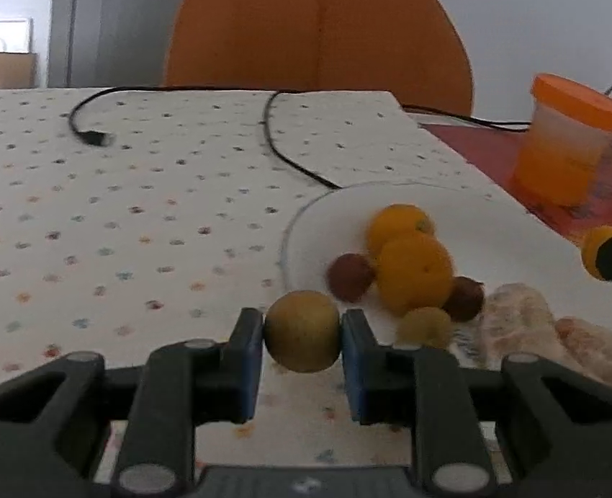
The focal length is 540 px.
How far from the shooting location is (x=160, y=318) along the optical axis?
246mm

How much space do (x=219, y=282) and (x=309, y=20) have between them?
558 mm

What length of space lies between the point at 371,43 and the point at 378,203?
517mm

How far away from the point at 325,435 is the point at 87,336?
0.368ft

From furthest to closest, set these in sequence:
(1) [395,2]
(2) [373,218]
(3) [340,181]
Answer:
(1) [395,2] > (3) [340,181] > (2) [373,218]

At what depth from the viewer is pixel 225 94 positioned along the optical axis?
0.511 metres

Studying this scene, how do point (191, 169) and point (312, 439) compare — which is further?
point (191, 169)

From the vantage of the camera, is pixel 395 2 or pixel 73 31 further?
pixel 73 31

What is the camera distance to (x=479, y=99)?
113.2 centimetres

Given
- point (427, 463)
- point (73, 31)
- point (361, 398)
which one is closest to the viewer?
point (427, 463)

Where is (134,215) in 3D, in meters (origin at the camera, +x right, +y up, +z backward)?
(-0.103, 0.019, -0.310)

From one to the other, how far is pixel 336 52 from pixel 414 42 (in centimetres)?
12.3

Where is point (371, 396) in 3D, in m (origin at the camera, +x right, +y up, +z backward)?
(0.013, -0.029, -0.101)

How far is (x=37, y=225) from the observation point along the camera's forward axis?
279mm

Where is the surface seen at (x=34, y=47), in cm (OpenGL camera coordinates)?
(-82.9, 59.2, -139.6)

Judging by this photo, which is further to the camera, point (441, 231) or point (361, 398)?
point (441, 231)

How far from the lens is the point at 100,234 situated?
0.945ft

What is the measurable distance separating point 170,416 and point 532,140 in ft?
1.561

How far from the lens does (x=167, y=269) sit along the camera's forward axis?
0.276 metres

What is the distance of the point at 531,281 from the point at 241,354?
256 millimetres

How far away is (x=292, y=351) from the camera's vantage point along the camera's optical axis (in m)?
0.146

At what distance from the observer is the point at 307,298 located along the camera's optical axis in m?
0.153

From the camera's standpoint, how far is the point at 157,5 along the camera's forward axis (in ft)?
4.831
